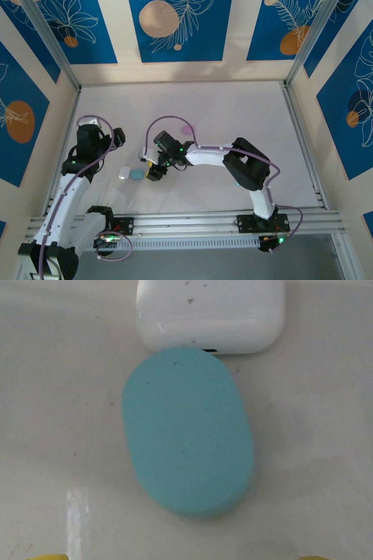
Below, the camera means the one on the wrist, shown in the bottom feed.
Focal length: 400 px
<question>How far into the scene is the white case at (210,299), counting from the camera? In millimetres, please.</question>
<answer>153 mm from the camera.</answer>
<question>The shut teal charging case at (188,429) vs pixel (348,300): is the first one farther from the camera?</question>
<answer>No.</answer>
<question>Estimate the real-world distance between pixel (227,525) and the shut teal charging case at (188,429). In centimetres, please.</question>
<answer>Estimated: 3.9 cm.</answer>
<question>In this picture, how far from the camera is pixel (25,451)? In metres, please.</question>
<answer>It's roughly 0.164 m from the lens.</answer>
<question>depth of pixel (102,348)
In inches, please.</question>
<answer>Pixel (102,348) sits about 6.9 in away.</answer>
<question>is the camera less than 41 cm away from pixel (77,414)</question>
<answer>Yes.</answer>
